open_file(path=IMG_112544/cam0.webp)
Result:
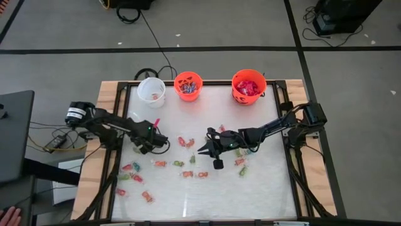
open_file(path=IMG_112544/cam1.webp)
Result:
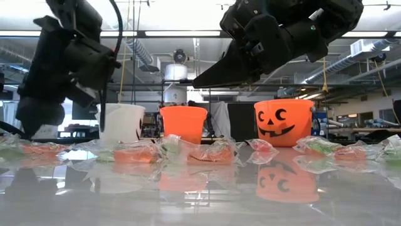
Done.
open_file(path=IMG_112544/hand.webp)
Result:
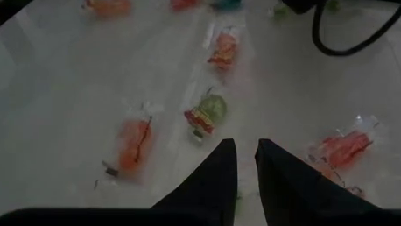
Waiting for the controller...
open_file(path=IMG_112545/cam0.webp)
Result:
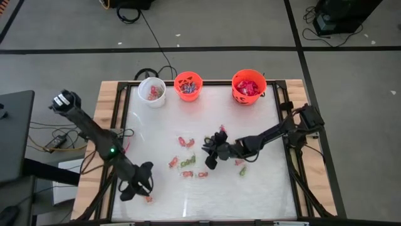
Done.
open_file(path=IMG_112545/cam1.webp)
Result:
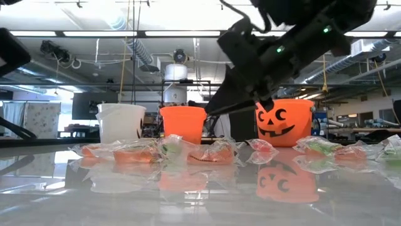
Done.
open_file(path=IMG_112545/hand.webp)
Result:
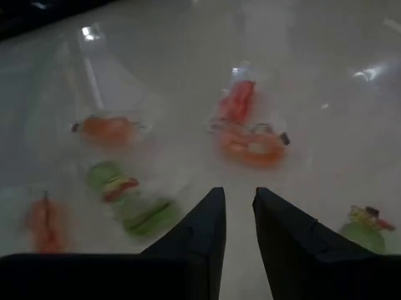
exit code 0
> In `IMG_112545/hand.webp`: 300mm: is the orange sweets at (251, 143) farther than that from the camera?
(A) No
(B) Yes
A
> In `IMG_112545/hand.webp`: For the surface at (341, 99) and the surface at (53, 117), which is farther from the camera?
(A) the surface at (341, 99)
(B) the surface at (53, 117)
B
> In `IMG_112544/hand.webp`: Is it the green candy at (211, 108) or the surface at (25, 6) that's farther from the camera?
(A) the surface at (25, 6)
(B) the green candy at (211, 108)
A
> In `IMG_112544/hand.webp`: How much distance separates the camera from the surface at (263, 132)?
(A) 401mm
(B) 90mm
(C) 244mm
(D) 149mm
C
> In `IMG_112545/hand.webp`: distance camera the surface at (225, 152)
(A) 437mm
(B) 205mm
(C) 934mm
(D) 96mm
B
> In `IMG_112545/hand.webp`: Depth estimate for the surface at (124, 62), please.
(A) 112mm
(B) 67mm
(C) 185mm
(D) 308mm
D
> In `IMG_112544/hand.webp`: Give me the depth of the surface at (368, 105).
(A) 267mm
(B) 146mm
A
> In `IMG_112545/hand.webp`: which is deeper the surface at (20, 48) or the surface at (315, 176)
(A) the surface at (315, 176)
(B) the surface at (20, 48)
B
